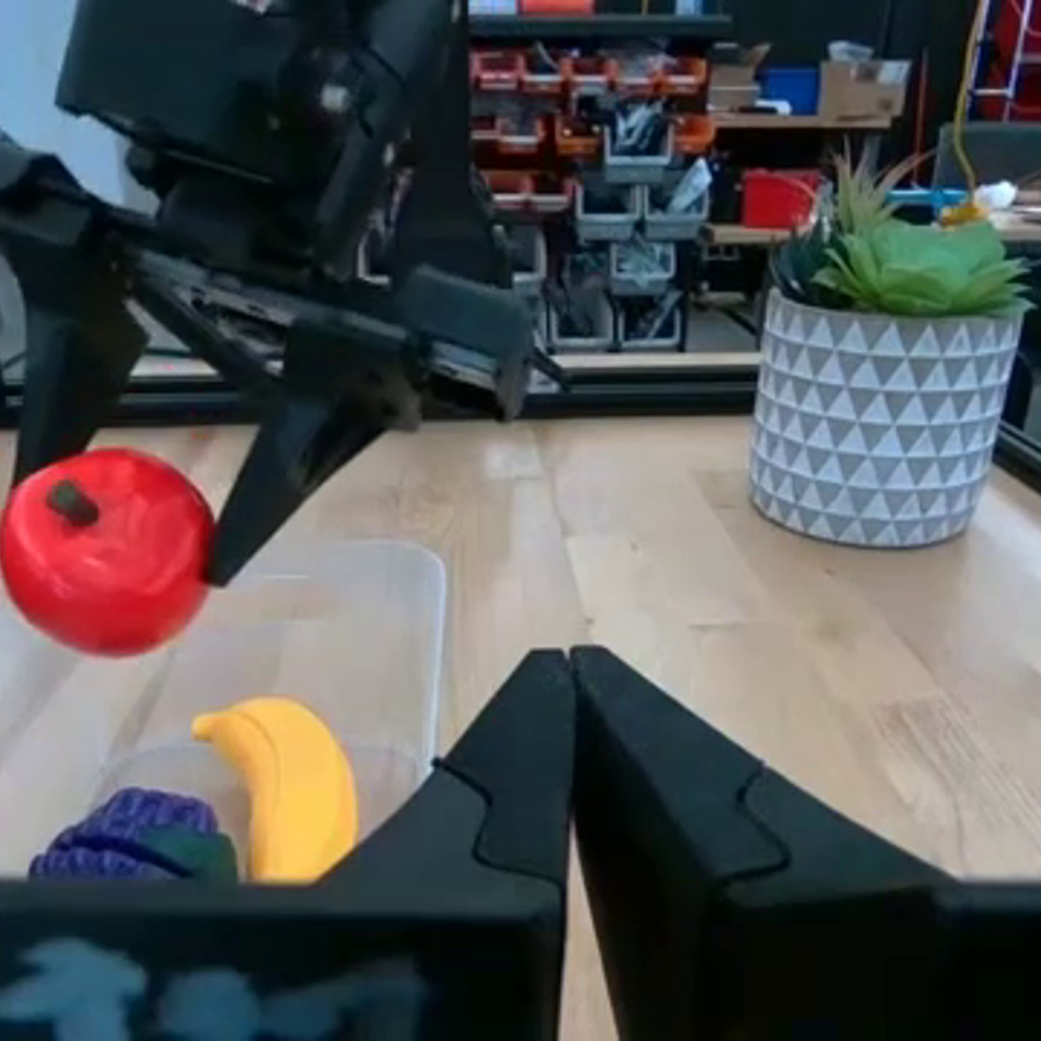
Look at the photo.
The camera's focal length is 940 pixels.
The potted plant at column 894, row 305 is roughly 5 in across.
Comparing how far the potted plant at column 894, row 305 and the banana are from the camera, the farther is the potted plant.
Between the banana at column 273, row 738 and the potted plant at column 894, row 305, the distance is 14 in.
